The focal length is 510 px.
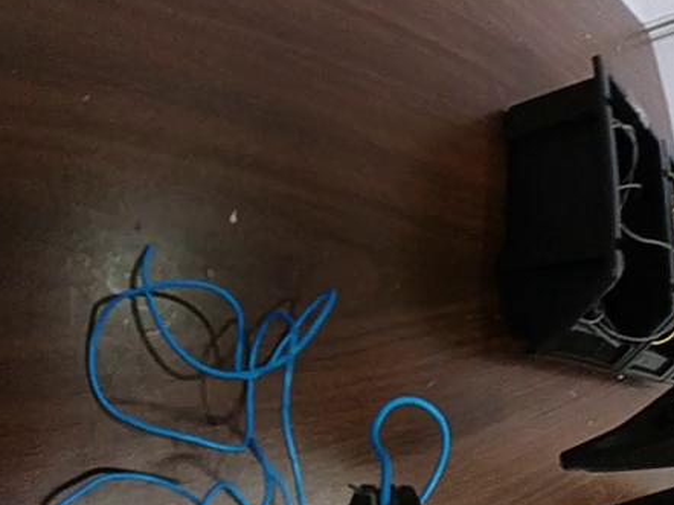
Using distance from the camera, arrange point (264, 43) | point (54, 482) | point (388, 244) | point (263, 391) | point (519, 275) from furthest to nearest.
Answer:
point (519, 275) > point (388, 244) > point (264, 43) > point (263, 391) > point (54, 482)

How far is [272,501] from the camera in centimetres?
18.6

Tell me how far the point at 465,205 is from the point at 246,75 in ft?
0.484

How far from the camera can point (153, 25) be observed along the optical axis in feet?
0.595

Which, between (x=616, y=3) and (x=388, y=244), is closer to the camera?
(x=388, y=244)

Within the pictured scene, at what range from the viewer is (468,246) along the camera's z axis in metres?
0.284

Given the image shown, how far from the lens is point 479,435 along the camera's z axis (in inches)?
10.56

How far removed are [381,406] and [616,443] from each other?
0.107 metres

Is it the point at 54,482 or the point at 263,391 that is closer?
the point at 54,482

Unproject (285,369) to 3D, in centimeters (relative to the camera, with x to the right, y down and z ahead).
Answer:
(-2.1, 4.6, 20.0)

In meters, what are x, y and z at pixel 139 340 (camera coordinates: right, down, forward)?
(-0.068, 0.030, 0.166)

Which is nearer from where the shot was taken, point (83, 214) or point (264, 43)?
point (83, 214)

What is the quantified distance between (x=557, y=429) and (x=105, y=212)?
1.026ft

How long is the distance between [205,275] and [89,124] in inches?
2.72

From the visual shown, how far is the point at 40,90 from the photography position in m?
0.152

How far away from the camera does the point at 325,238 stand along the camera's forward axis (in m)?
0.222

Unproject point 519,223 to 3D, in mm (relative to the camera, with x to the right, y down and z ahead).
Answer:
(112, -18, 302)

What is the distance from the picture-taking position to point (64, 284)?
0.152m

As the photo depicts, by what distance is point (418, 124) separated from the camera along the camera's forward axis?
0.272 m

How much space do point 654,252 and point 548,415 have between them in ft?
0.451

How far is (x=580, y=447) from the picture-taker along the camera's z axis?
0.624ft

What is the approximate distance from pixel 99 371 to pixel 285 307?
7.8cm

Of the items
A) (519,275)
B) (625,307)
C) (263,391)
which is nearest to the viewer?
(263,391)
